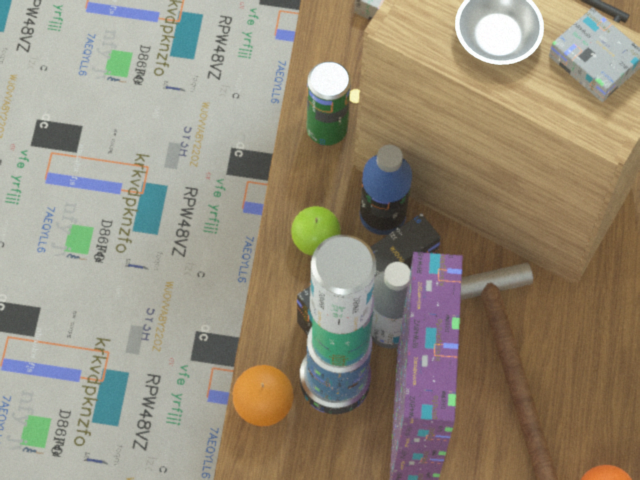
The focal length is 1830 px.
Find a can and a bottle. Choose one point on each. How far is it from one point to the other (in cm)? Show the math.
Can: pixel (328, 103), depth: about 223.6 cm
Bottle: pixel (385, 191), depth: about 218.8 cm
Gap across the image: about 12.8 cm
Depth gap = 223.6 - 218.8 = 4.8 cm
Straight-line distance = sqrt(gap across the image^2 + depth gap^2) = sqrt(12.8^2 + 4.8^2) = 13.7 cm
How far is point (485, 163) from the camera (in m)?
2.130
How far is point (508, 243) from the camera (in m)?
2.279
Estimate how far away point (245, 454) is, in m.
2.181
